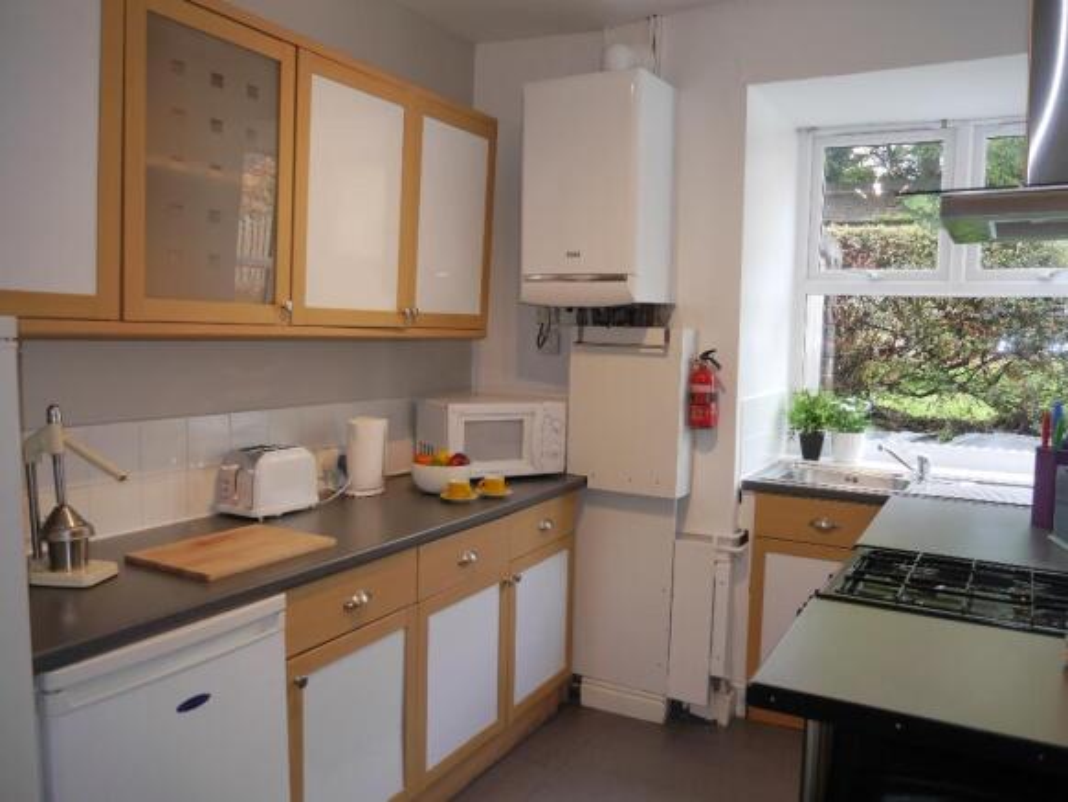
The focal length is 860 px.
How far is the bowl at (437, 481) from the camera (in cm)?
303.3
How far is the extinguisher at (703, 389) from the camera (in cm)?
313.8
